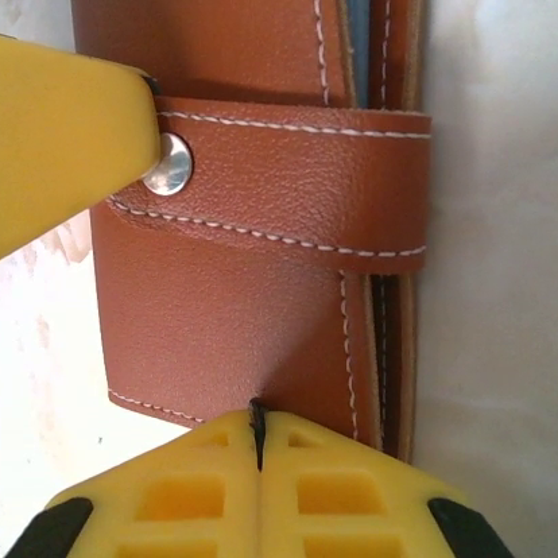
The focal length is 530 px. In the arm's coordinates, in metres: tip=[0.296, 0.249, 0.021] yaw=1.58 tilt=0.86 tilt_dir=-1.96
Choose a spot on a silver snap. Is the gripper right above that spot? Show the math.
Silver snap: pixel (167, 165)
Spot straight below the gripper: (313, 415)
Gap right in the picture ≈ -0.009 m
Gap up in the picture ≈ 0.048 m
Picture right, in the arm's axes = (cos(yaw), sin(yaw)) = (cos(1.58), sin(1.58)) = (-0.009, 1.000)
Picture up, in the arm's axes = (-sin(yaw), cos(yaw)) = (-1.000, -0.009)
Move = gap right × picture right + gap up × picture up = -0.009 × (-0.009, 1.000) + 0.048 × (-1.000, -0.009) = (-0.048, -0.009) m
New position = tip + move = (0.296, 0.249) + (-0.048, -0.009) = (0.248, 0.240) m
Distance to move = √((-0.048)² + (-0.009)²) = 0.049 m
Lined up (within 0.02 m)? 0.049 ≥ 0.02, so no
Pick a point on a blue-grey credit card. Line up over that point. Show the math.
Blue-grey credit card: pixel (359, 6)
Spot straight below the gripper: (313, 415)
Gap right in the picture ≈ 0.016 m
Gap up in the picture ≈ 0.071 m
Picture right, in the arm's axes = (cos(yaw), sin(yaw)) = (cos(1.58), sin(1.58)) = (-0.009, 1.000)
Picture up, in the arm's axes = (-sin(yaw), cos(yaw)) = (-1.000, -0.009)
Move = gap right × picture right + gap up × picture up = 0.016 × (-0.009, 1.000) + 0.071 × (-1.000, -0.009) = (-0.071, 0.015) m
New position = tip + move = (0.296, 0.249) + (-0.071, 0.015) = (0.225, 0.264) m
Distance to move = √((-0.071)² + 0.015²) = 0.073 m
Lined up to begin with (within 0.02 m)? 0.073 ≥ 0.02, so no
